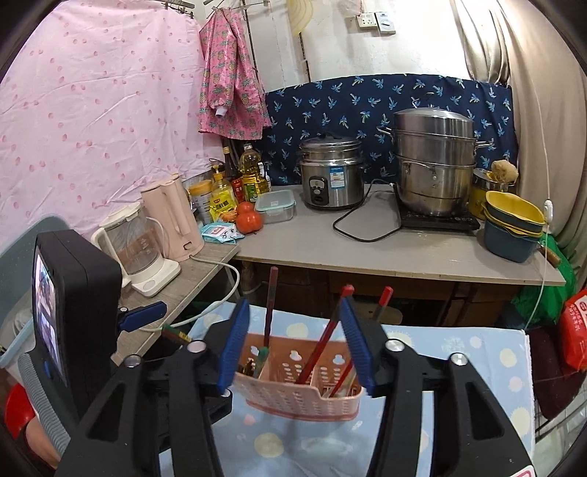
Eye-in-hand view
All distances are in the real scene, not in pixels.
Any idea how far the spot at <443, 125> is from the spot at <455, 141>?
5.5 centimetres.
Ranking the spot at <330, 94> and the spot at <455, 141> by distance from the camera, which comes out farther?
The spot at <330, 94>.
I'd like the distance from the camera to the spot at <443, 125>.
44.4 centimetres.
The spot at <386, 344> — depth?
7.7 centimetres.
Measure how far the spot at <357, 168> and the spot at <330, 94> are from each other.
39.3 centimetres.
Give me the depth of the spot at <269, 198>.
85.9 centimetres.
